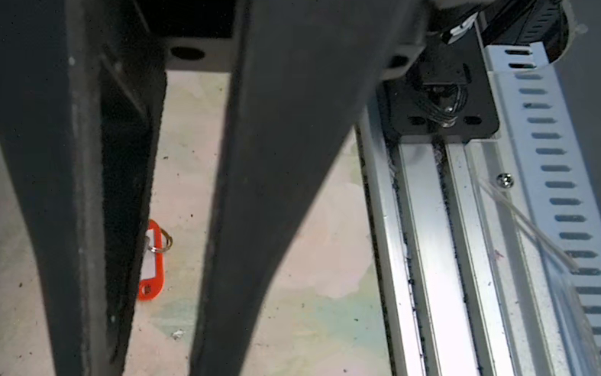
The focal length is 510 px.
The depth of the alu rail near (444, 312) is three hundred thirty-seven millimetres.
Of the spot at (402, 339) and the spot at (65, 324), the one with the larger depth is the spot at (402, 339).
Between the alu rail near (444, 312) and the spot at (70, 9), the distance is three hundred ten millimetres.
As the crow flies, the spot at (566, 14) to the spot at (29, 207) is four hundred fifty-eight millimetres.
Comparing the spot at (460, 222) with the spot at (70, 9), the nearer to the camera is the spot at (70, 9).
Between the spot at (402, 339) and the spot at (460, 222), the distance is eighty-three millimetres.
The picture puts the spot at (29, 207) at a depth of sixty-five millimetres.
